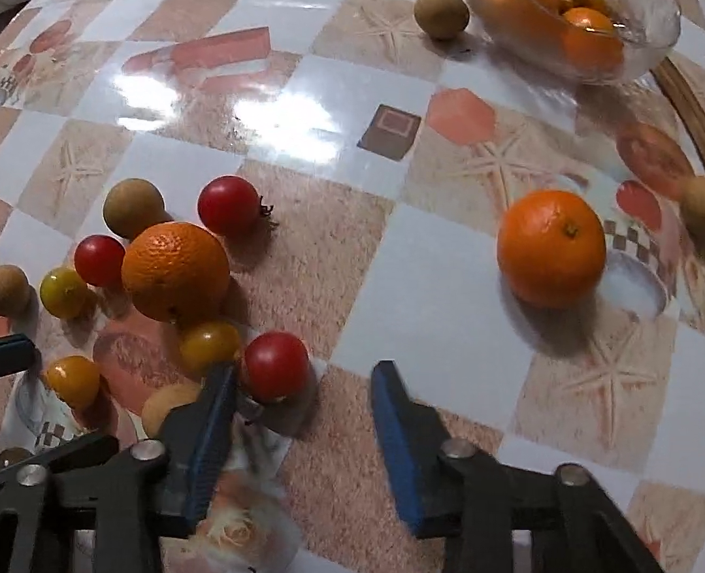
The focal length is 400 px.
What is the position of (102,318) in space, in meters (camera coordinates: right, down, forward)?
(-0.103, 0.014, 0.143)

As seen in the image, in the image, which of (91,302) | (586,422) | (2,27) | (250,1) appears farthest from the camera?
(2,27)

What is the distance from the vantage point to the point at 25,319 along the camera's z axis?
0.480 ft

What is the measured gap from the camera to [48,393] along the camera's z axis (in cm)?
13.6

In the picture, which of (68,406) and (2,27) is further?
(2,27)

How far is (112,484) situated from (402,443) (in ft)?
0.194

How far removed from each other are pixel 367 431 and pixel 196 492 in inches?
2.69

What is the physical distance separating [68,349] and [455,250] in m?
0.164

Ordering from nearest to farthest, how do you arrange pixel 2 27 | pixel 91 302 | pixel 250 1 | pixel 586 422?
pixel 586 422 < pixel 91 302 < pixel 250 1 < pixel 2 27

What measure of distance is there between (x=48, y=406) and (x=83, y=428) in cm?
2.4

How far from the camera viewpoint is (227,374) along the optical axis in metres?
0.108

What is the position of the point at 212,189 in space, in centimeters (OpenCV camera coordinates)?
(-4.9, -3.4, 13.2)

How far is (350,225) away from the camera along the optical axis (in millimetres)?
146

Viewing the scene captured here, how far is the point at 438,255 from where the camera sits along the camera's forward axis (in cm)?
14.1

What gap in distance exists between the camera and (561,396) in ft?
0.407

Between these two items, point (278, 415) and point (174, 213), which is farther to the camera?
point (174, 213)

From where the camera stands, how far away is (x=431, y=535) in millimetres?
62

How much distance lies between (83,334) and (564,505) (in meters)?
0.175

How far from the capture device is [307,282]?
142 millimetres

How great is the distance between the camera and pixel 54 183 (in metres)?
0.166

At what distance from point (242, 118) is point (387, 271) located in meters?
0.095

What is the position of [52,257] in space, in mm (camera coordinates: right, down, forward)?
(-143, -13, 154)

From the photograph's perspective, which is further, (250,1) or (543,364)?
(250,1)
